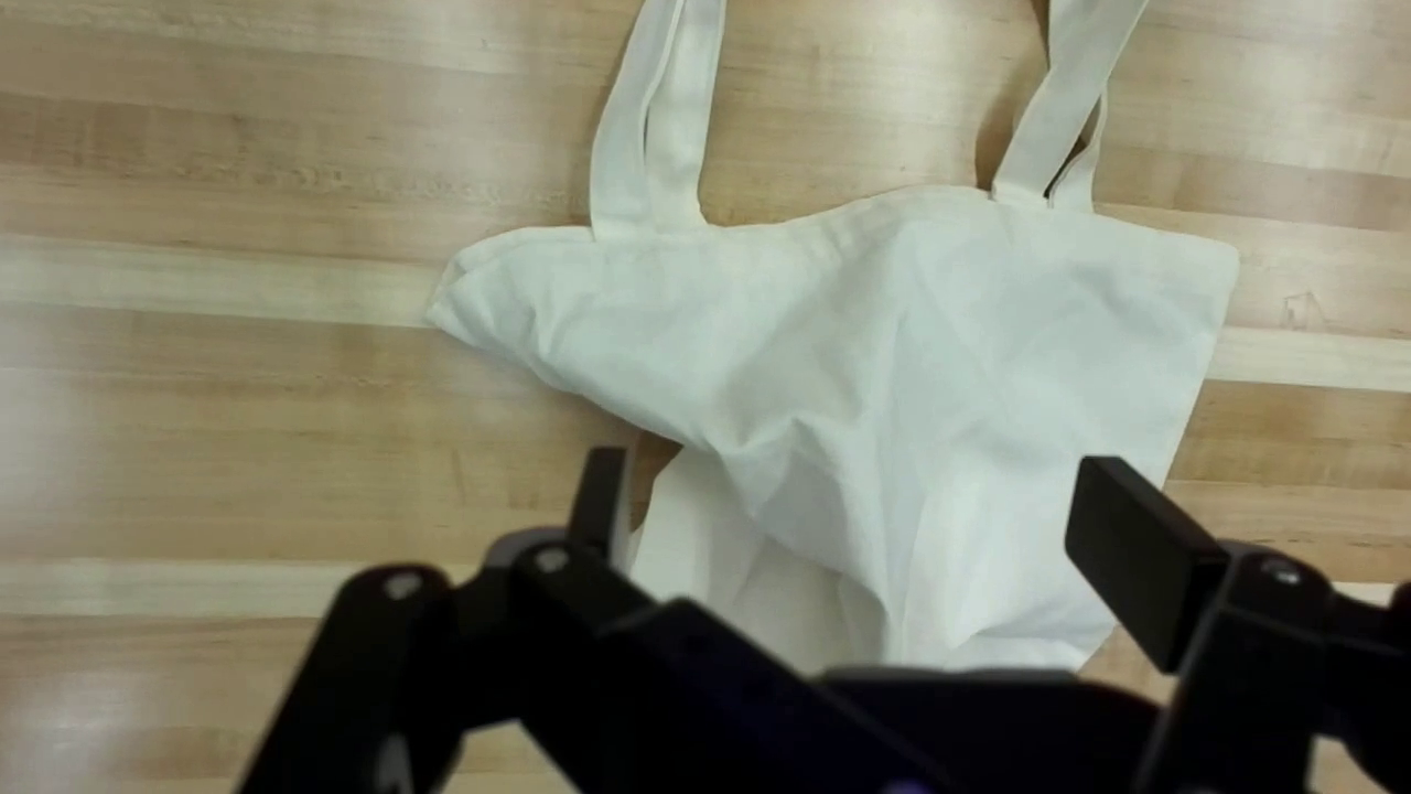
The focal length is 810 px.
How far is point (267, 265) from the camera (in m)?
0.333
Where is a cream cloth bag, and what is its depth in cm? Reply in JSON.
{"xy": [889, 351], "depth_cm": 28.1}
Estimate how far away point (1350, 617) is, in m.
0.112
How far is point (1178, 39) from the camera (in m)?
0.367
